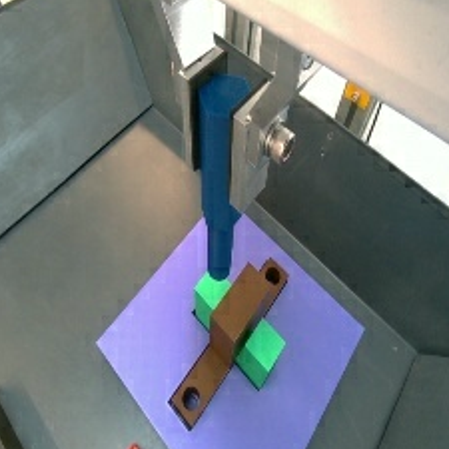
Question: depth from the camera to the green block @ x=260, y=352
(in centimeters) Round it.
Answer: The estimated depth of the green block @ x=260, y=352 from the camera is 31 cm.

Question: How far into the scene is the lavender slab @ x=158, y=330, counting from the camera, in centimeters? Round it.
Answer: The estimated depth of the lavender slab @ x=158, y=330 from the camera is 37 cm.

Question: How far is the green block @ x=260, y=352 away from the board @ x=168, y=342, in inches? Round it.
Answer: The green block @ x=260, y=352 and the board @ x=168, y=342 are 5 in apart.

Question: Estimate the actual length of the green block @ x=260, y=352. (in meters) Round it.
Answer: From one end to the other, the green block @ x=260, y=352 is roughly 0.06 m.

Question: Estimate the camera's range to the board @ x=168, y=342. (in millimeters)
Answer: The board @ x=168, y=342 lies at roughly 368 mm from the camera.

